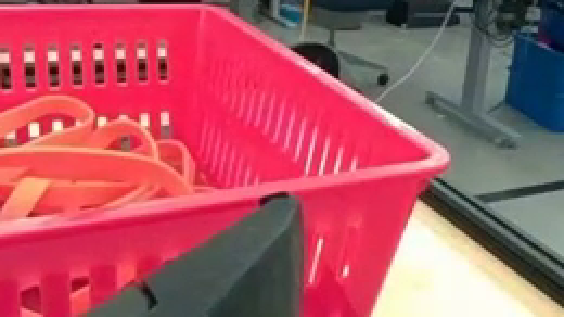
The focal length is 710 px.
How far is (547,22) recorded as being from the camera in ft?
11.007

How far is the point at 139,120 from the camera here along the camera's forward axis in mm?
255

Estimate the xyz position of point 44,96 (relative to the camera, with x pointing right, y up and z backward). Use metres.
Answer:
(-0.075, 0.021, -0.241)

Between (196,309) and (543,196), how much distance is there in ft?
9.112

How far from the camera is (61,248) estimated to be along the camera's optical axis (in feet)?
0.405

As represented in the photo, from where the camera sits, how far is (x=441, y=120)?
3374 millimetres

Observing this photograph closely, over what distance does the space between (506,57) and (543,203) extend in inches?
59.17

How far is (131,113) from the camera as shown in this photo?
0.830 ft

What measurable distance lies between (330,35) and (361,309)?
406.9cm

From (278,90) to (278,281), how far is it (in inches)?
4.32

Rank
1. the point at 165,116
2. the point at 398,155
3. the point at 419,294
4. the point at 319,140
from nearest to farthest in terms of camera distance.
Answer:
the point at 398,155 → the point at 319,140 → the point at 165,116 → the point at 419,294

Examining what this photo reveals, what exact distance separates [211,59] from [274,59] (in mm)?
47

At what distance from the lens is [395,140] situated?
0.485ft

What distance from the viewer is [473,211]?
51.6 cm

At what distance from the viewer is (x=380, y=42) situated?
4367 millimetres

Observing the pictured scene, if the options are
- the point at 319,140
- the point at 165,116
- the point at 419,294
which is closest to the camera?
the point at 319,140

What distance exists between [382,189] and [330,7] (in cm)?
366.6

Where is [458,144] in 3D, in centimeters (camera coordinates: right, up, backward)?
(81.0, 6.3, -311.7)

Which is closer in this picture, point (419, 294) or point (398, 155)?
point (398, 155)

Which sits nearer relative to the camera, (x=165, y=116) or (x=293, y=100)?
(x=293, y=100)

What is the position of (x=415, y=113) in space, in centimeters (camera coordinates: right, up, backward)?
(67.2, 22.2, -344.2)

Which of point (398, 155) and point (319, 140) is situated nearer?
point (398, 155)

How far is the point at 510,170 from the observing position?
2.855 meters
